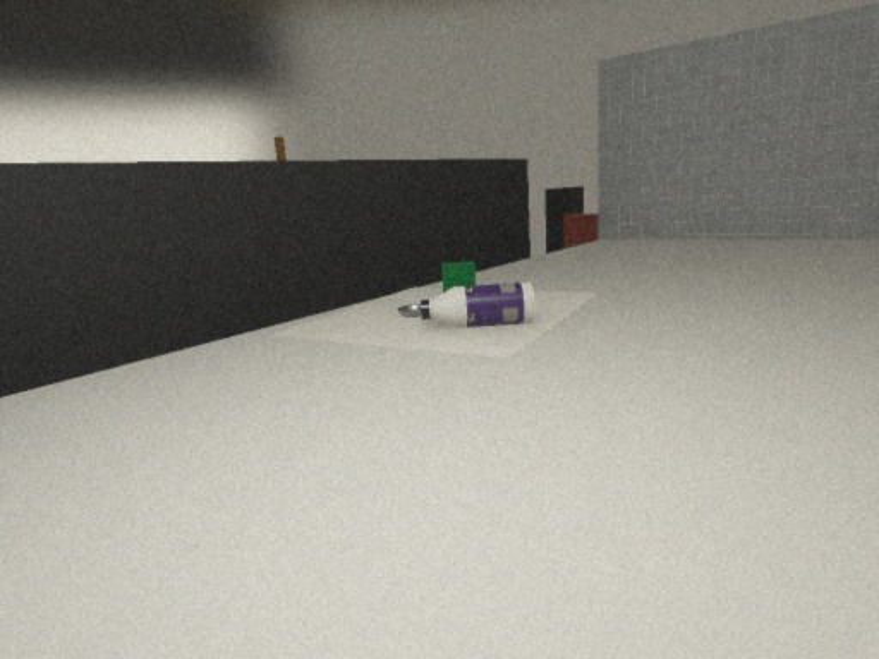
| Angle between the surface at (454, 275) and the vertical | 1° |
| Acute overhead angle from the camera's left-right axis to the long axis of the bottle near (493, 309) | 1° |
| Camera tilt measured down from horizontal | 14° |
